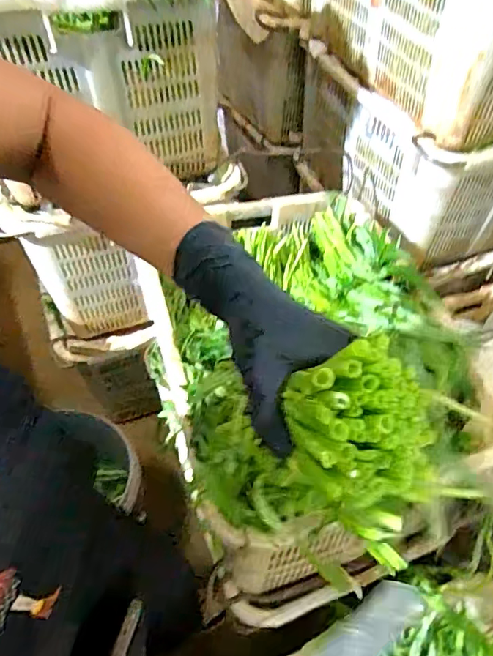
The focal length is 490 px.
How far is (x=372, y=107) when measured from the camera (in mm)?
1104

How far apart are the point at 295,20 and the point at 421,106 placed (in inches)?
21.57

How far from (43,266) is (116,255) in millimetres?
145

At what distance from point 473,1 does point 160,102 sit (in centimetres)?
56.5

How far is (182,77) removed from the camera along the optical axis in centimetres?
91.9

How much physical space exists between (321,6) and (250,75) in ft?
1.292

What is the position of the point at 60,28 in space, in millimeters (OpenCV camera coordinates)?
(-280, -466, 817)

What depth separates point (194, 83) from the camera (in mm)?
945

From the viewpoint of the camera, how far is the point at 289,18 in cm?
133.7

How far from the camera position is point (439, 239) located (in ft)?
3.734

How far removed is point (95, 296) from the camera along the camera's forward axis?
3.787 ft

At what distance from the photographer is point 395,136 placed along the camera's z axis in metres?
1.033

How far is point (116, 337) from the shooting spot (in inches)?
49.58

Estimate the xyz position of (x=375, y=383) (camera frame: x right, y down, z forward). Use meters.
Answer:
(0.062, 0.025, 0.224)

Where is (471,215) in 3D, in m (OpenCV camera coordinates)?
(0.525, -0.261, 1.084)

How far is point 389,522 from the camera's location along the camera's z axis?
229mm
